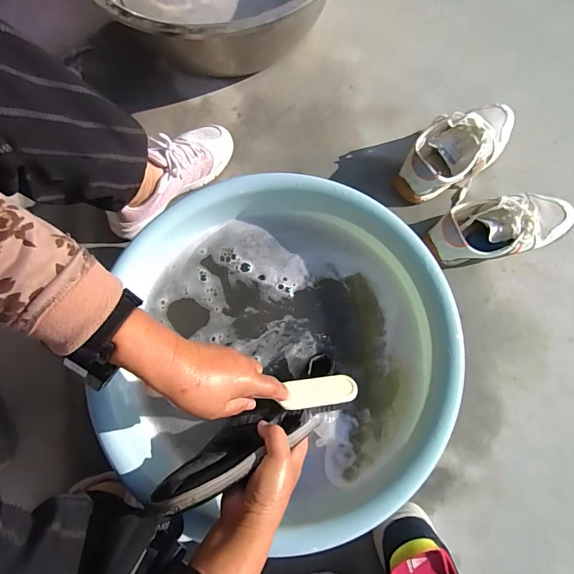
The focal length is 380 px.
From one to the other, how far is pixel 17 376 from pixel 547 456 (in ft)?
2.72

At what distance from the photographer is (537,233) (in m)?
0.60

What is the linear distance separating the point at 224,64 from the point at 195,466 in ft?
2.10

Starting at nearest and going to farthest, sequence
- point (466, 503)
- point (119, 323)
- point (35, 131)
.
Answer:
point (119, 323) → point (35, 131) → point (466, 503)

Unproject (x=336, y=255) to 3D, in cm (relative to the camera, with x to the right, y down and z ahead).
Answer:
(7.0, -4.4, 53.7)

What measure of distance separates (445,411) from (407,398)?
0.06 m

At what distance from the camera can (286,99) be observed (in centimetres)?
72.4

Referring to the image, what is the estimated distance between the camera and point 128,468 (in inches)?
16.74

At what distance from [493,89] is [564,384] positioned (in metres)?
0.54

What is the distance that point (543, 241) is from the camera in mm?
609

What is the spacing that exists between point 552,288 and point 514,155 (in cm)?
24.8

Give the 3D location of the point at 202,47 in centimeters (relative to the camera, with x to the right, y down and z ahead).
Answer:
(-13.4, -38.3, 60.9)

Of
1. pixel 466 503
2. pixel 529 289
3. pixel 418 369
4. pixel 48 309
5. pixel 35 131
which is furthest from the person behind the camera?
pixel 529 289

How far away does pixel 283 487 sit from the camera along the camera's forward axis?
368 millimetres

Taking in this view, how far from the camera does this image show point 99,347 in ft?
1.03

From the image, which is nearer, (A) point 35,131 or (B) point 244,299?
(A) point 35,131

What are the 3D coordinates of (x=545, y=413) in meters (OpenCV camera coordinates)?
(0.389, 0.190, 0.573)

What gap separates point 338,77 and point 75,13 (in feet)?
1.81

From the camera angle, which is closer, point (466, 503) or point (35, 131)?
point (35, 131)

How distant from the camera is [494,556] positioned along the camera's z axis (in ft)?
1.73

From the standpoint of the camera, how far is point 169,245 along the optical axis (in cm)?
51.7

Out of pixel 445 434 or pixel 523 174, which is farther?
pixel 523 174

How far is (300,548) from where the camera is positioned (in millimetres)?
397
